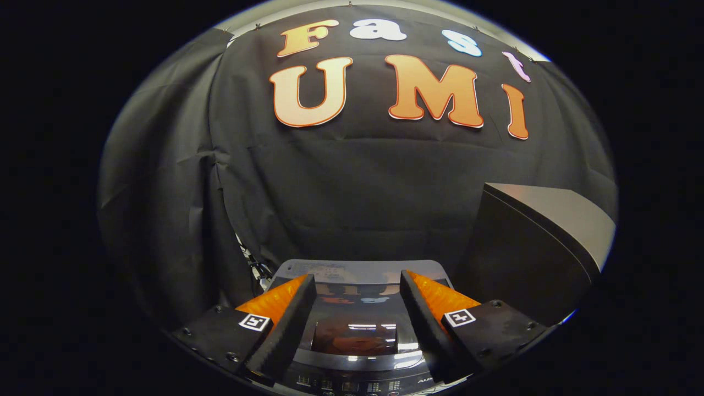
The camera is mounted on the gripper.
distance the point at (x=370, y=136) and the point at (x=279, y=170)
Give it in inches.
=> 14 in or so.
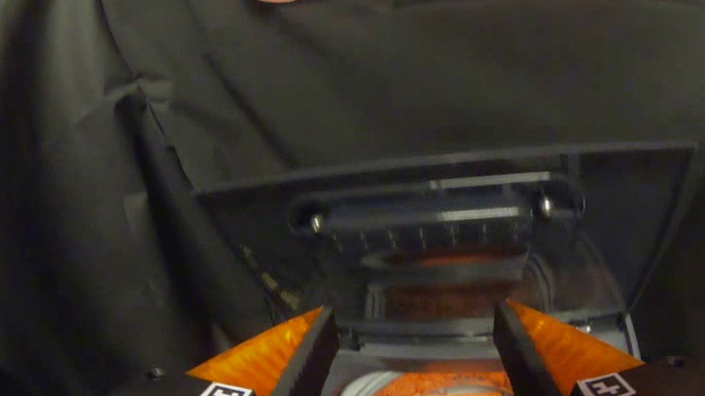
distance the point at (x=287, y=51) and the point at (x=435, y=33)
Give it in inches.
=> 10 in or so.
